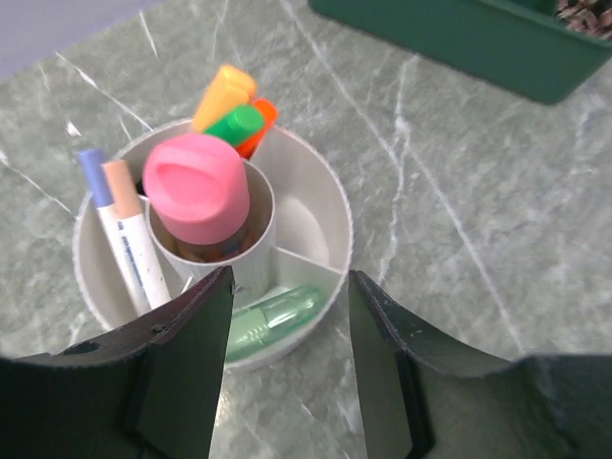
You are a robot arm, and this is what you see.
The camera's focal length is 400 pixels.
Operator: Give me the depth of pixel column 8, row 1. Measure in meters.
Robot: ~0.330 meters
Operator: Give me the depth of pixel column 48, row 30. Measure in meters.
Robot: ~0.363 meters
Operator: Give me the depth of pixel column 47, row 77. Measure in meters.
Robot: ~0.365 meters
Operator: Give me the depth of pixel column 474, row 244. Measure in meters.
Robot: ~0.330 meters
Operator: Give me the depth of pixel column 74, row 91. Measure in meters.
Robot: ~0.361 meters
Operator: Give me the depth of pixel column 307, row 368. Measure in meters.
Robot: ~0.282 meters
